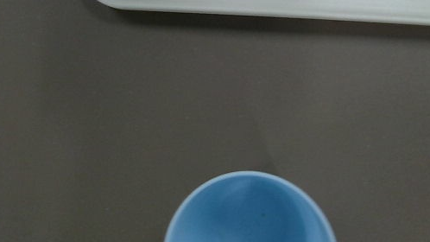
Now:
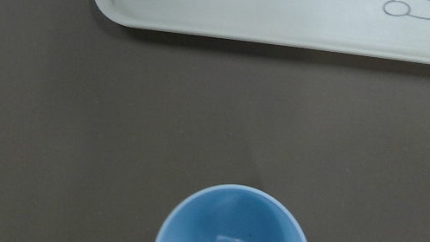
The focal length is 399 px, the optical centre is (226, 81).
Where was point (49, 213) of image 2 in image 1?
[52, 213]
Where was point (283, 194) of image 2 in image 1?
[300, 177]
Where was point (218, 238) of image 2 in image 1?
[232, 227]
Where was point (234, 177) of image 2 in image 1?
[246, 163]
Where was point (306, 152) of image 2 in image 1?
[323, 131]
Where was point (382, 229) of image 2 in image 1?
[410, 207]
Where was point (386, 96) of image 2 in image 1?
[405, 64]
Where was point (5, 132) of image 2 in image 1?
out of view
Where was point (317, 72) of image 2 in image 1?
[328, 43]
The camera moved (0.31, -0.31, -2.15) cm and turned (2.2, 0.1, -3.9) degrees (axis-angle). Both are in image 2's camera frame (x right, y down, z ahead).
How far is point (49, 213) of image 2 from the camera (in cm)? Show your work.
Same point in image 1: (52, 213)
Lens distortion: small
Corrected for the turn = (52, 213) rotated by (-2.2, -0.1, 3.9) degrees = (40, 218)
Parallax in x = 40 - 49 = -9 px, too small to triangulate
Depth: about 28.1 cm
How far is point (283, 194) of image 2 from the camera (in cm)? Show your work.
Same point in image 1: (300, 177)
Lens distortion: small
Corrected for the turn = (300, 177) rotated by (-2.2, -0.1, 3.9) degrees = (293, 198)
Parallax in x = 293 - 283 = 10 px
Pixels from centre = 293 - 226 = 67 px
Depth = (focal length * move right - pixels from centre * move ahead) / parallax = (399 * 0.31 - 67 * (-2.15)) / 10 = (123.69 - (-144.05)) / 10 = 267.74 / 10 = 26.8 cm
